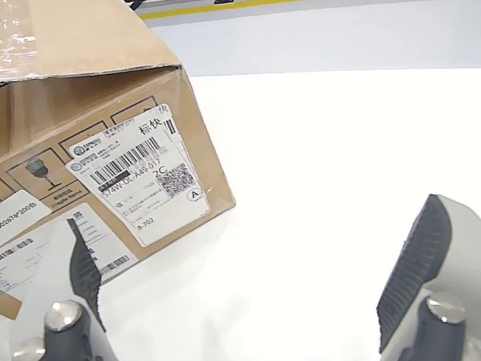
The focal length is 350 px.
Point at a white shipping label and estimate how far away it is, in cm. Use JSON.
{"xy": [138, 165], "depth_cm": 26.6}
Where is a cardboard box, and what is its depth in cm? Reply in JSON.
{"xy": [84, 121], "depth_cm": 22.3}
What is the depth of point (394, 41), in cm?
160.5
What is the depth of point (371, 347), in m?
0.25
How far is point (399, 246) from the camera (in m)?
0.30
